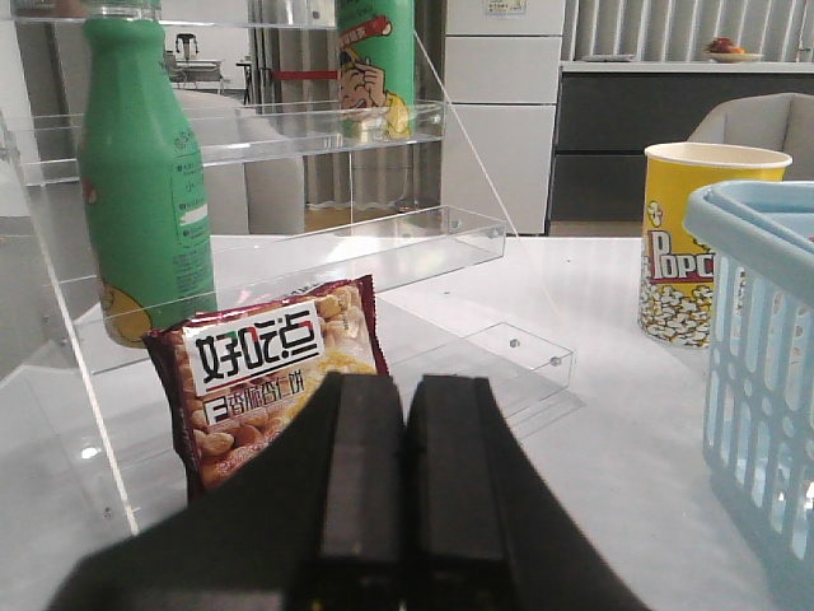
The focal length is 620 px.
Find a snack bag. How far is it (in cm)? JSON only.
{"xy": [238, 369], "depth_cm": 34.7}
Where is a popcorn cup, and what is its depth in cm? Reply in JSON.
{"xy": [677, 264], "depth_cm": 57.0}
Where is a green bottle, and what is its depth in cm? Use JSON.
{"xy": [140, 153], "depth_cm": 33.3}
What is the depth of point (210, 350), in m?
0.339
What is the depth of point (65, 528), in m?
0.372
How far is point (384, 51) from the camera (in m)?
0.510
